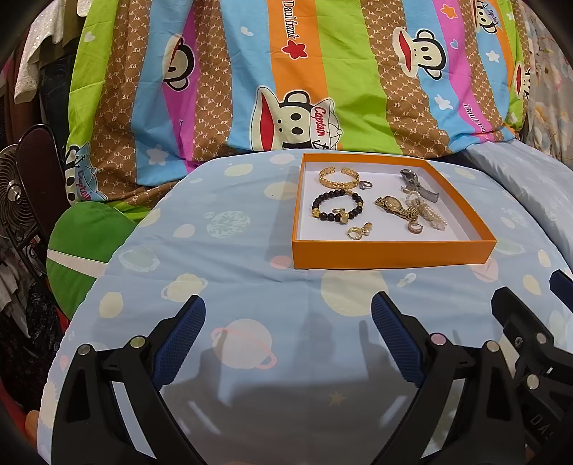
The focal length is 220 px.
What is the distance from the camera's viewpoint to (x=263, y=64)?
41.3 cm

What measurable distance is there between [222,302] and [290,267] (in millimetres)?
65

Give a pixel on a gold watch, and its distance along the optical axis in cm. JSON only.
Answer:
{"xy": [392, 204], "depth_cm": 23.8}

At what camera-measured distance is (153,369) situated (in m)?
0.052

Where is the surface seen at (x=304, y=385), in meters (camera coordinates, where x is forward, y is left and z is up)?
(0.112, -0.012, -0.095)

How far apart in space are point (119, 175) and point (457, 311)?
0.650 metres

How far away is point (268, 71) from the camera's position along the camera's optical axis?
420 millimetres

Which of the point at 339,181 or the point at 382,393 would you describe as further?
the point at 339,181

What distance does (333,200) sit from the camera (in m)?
0.267

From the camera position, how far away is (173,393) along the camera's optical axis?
105 mm

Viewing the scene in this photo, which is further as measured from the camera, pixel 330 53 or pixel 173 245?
pixel 330 53

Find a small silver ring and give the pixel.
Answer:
[365, 185]

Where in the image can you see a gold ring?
(414, 227)

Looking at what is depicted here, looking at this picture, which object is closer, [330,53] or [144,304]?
[144,304]

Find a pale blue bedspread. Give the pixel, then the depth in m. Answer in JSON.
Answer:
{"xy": [250, 250], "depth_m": 0.211}

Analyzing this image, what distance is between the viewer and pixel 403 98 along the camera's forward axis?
42.5cm

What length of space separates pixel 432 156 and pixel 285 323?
1.700 feet

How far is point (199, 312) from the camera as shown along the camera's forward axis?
0.320 ft

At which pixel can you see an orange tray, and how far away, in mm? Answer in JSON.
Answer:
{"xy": [392, 252], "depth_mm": 164}

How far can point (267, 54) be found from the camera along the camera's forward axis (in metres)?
0.408

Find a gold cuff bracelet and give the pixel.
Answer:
(338, 177)

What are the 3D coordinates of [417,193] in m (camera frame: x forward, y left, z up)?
(0.269, -0.186, 0.055)

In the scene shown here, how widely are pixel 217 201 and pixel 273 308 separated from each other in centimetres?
18.5
